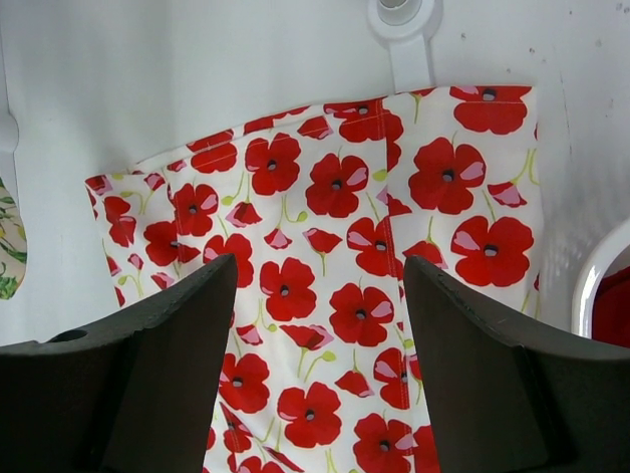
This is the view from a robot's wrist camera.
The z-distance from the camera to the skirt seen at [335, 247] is 14 in.
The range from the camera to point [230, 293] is 6 in.
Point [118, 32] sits 18 in from the camera.
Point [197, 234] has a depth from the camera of 17 in.
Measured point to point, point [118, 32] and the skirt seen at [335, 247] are 15 in apart.
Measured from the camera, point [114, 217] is 17 in away.
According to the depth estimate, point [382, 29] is 13 in from the camera.
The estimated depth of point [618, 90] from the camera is 12 in.
